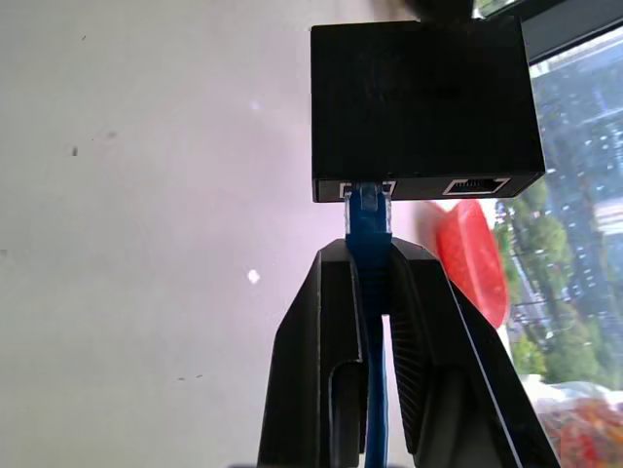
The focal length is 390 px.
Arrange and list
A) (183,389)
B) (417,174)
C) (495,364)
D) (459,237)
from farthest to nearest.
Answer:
(459,237)
(183,389)
(417,174)
(495,364)

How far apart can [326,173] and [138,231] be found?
3.52 inches

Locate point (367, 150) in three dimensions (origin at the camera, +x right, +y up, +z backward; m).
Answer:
(0.014, 0.020, -0.091)

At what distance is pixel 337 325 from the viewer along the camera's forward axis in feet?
0.216

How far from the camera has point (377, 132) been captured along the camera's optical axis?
9.2 cm

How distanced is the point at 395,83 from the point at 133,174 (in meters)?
0.108

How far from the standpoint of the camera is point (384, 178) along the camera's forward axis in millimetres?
89

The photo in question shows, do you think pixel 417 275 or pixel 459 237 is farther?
pixel 459 237

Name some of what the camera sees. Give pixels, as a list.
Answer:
- blue Ethernet cable (368, 225)

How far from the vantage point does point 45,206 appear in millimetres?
122

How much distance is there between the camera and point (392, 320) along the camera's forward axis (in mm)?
85

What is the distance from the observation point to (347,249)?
0.092 m

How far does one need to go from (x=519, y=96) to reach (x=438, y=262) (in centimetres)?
4.7

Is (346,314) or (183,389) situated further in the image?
(183,389)

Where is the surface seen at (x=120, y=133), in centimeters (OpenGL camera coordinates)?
(-7.4, 4.0, -15.1)

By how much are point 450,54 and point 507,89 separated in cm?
1.6

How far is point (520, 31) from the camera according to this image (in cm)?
10.1

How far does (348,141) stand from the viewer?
0.300 feet
